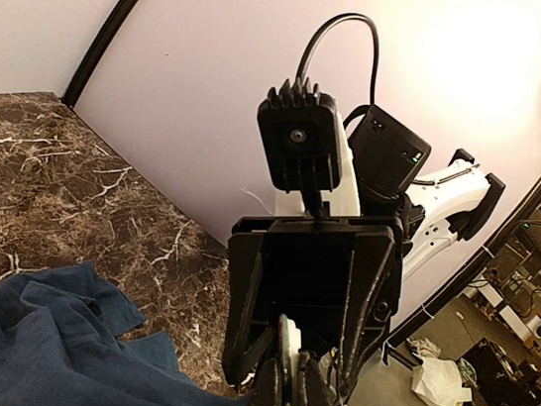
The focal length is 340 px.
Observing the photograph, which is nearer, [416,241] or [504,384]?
[416,241]

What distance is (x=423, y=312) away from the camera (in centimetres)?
73.6

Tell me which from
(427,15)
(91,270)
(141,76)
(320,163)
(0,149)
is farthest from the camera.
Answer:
(141,76)

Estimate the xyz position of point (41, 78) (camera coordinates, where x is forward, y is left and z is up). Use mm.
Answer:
(603, 512, 273)

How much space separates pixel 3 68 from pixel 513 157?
3.483ft

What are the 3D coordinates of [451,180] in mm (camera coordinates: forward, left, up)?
(391, -230, 28)

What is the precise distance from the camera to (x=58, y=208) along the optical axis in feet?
1.460

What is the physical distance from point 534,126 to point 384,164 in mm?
605

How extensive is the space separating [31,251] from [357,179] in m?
0.389

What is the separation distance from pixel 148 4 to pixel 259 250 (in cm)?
72.7

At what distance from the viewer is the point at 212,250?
0.664m

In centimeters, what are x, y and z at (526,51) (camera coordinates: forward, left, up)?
(52.7, -54.3, 31.7)

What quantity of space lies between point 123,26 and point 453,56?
2.402 ft

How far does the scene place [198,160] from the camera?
724mm

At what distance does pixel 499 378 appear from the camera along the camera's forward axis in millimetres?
2712

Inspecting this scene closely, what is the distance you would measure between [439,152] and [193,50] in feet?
1.824

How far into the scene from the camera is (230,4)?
619 mm

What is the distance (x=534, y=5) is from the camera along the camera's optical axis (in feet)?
1.610

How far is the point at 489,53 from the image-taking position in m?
0.550

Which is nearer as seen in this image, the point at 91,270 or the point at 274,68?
the point at 91,270

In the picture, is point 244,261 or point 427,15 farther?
point 427,15

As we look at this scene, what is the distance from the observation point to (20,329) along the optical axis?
0.250 m

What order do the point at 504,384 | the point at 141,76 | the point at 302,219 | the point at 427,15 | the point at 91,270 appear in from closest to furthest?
1. the point at 302,219
2. the point at 91,270
3. the point at 427,15
4. the point at 141,76
5. the point at 504,384
